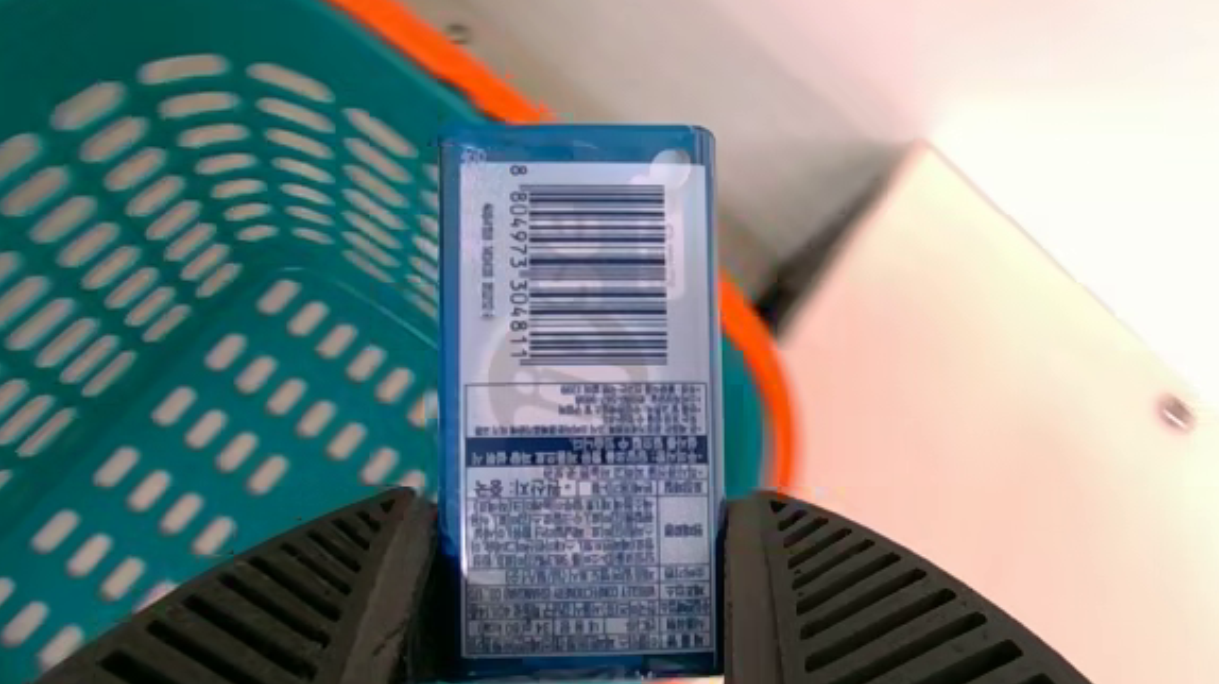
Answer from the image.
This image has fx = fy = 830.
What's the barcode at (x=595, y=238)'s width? 0.019 meters
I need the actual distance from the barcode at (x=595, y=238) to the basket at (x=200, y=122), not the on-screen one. 0.245 meters
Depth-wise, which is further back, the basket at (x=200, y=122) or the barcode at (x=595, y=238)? The basket
